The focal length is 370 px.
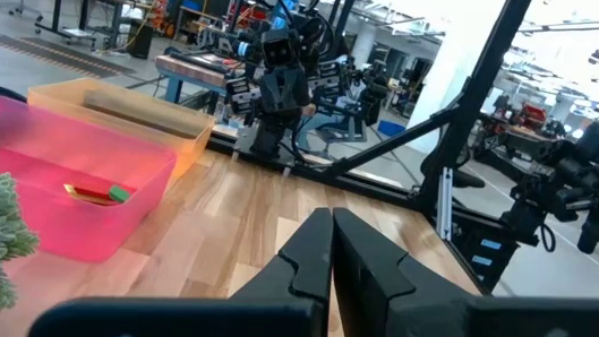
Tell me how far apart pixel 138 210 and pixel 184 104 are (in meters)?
1.644

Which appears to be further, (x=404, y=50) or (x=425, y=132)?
(x=404, y=50)

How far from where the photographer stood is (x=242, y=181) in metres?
0.643

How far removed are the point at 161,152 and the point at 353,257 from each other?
462mm

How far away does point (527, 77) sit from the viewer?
432.2 cm

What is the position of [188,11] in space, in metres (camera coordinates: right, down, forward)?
(-1.433, -2.026, 4.698)

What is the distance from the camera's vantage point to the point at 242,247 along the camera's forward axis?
0.455m

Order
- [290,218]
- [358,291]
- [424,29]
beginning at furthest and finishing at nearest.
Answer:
1. [424,29]
2. [290,218]
3. [358,291]

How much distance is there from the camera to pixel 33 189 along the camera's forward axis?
32.0cm

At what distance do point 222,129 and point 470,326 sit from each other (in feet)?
2.748

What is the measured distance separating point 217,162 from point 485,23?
4.680m

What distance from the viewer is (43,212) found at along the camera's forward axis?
329mm

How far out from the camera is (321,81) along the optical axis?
23.52 inches

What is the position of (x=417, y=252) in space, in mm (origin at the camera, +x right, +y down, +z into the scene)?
(192, 137, 597)

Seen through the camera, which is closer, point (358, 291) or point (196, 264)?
point (358, 291)

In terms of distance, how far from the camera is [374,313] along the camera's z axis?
68 millimetres

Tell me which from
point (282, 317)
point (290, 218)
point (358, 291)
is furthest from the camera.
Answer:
point (290, 218)

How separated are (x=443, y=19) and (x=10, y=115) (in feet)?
16.199

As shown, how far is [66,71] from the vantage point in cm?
394.1

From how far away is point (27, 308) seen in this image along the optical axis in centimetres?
28.6

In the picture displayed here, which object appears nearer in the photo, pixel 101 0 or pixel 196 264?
pixel 196 264

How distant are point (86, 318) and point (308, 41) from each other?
599mm

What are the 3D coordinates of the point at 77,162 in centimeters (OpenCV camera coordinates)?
(-30.1, -0.9, 49.8)
